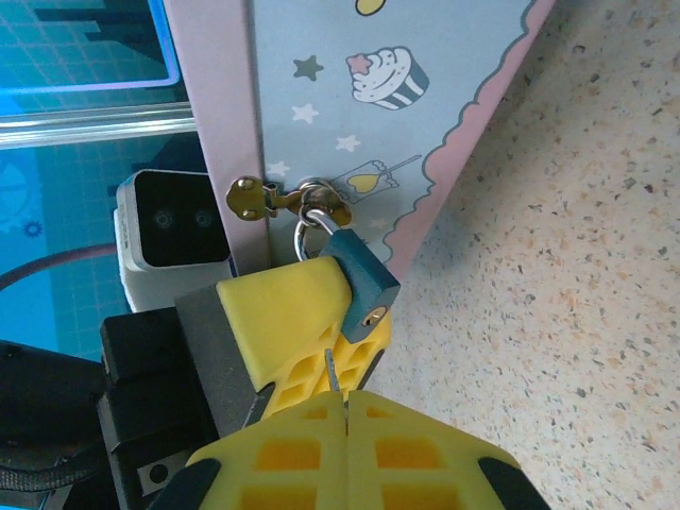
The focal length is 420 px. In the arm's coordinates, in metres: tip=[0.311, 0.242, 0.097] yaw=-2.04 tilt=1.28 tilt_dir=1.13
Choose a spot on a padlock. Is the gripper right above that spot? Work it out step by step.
Padlock: pixel (356, 282)
Going straight down, the gripper lands at: (650, 338)
Gap right in the picture ≈ -0.031 m
Gap up in the picture ≈ 0.015 m
Picture right, in the arm's axes = (cos(yaw), sin(yaw)) = (cos(-2.04), sin(-2.04)) = (-0.452, -0.892)
Picture up, in the arm's axes = (-sin(yaw), cos(yaw)) = (0.892, -0.452)
Move = gap right × picture right + gap up × picture up = -0.031 × (-0.452, -0.892) + 0.015 × (0.892, -0.452) = (0.027, 0.021) m
Target = tip + move = (0.311, 0.242) + (0.027, 0.021) = (0.338, 0.263) m
Length of the move = √(0.027² + 0.021²) = 0.034 m
Lined up (within 0.02 m)? 0.034 ≥ 0.02, so no
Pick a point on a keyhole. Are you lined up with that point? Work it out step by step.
Keyhole: pixel (369, 316)
Going straight down, the gripper lands at: (650, 338)
Gap right in the picture ≈ -0.027 m
Gap up in the picture ≈ 0.007 m
Picture right, in the arm's axes = (cos(yaw), sin(yaw)) = (cos(-2.04), sin(-2.04)) = (-0.452, -0.892)
Picture up, in the arm's axes = (-sin(yaw), cos(yaw)) = (0.892, -0.452)
Move = gap right × picture right + gap up × picture up = -0.027 × (-0.452, -0.892) + 0.007 × (0.892, -0.452) = (0.018, 0.021) m
Target = tip + move = (0.311, 0.242) + (0.018, 0.021) = (0.329, 0.263) m
Length of the move = √(0.018² + 0.021²) = 0.028 m
Lined up (within 0.02 m)? 0.028 ≥ 0.02, so no
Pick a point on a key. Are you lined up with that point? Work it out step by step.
Key: pixel (332, 372)
Going straight down, the gripper lands at: (650, 338)
Gap right in the picture ≈ -0.028 m
Gap up in the picture ≈ -0.013 m
Picture right, in the arm's axes = (cos(yaw), sin(yaw)) = (cos(-2.04), sin(-2.04)) = (-0.452, -0.892)
Picture up, in the arm's axes = (-sin(yaw), cos(yaw)) = (0.892, -0.452)
Move = gap right × picture right + gap up × picture up = -0.028 × (-0.452, -0.892) + (-0.013) × (0.892, -0.452) = (0.001, 0.031) m
Target = tip + move = (0.311, 0.242) + (0.001, 0.031) = (0.312, 0.273) m
Length of the move = √(0.001² + 0.031²) = 0.031 m
Lined up (within 0.02 m)? 0.031 ≥ 0.02, so no
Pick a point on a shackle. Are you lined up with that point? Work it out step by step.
Shackle: pixel (308, 232)
Going straight down, the gripper lands at: (650, 338)
Gap right in the picture ≈ -0.063 m
Gap up in the picture ≈ 0.018 m
Picture right, in the arm's axes = (cos(yaw), sin(yaw)) = (cos(-2.04), sin(-2.04)) = (-0.452, -0.892)
Picture up, in the arm's axes = (-sin(yaw), cos(yaw)) = (0.892, -0.452)
Move = gap right × picture right + gap up × picture up = -0.063 × (-0.452, -0.892) + 0.018 × (0.892, -0.452) = (0.045, 0.048) m
Target = tip + move = (0.311, 0.242) + (0.045, 0.048) = (0.356, 0.290) m
Length of the move = √(0.045² + 0.048²) = 0.066 m
Lined up (within 0.02 m)? 0.066 ≥ 0.02, so no
